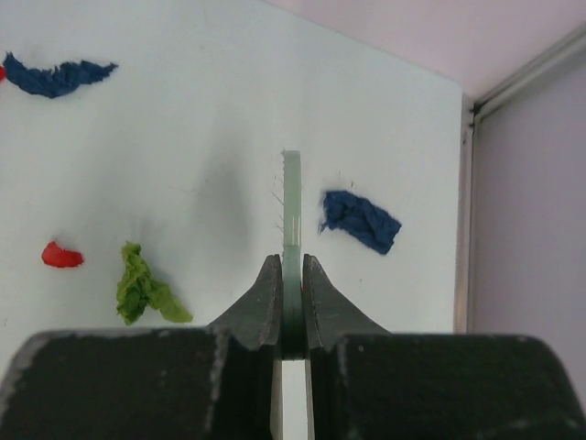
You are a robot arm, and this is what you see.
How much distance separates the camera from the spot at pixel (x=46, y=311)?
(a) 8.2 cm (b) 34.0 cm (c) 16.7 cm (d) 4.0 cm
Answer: (b)
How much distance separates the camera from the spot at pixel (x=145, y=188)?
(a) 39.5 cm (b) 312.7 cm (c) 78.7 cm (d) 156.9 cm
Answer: (a)
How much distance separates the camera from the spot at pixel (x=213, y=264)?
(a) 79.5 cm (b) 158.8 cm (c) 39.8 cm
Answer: (c)
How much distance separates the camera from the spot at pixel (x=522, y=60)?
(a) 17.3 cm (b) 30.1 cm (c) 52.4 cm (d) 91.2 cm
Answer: (c)
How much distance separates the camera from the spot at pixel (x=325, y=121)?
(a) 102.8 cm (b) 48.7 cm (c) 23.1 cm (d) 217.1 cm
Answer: (b)
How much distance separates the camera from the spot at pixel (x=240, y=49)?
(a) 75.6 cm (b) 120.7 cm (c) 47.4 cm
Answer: (c)
